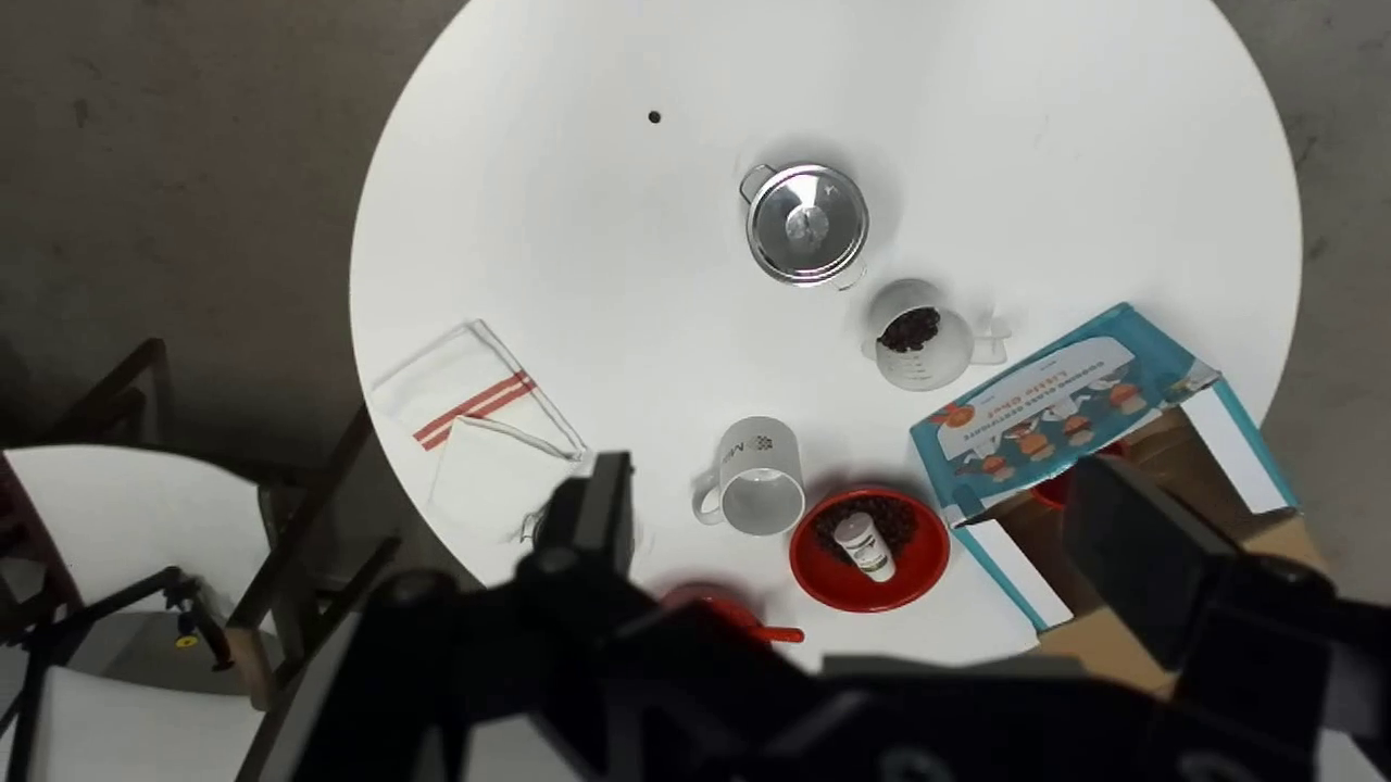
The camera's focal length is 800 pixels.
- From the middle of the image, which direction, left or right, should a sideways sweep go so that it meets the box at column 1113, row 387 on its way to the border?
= right
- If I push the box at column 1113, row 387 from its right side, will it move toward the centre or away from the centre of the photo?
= toward the centre
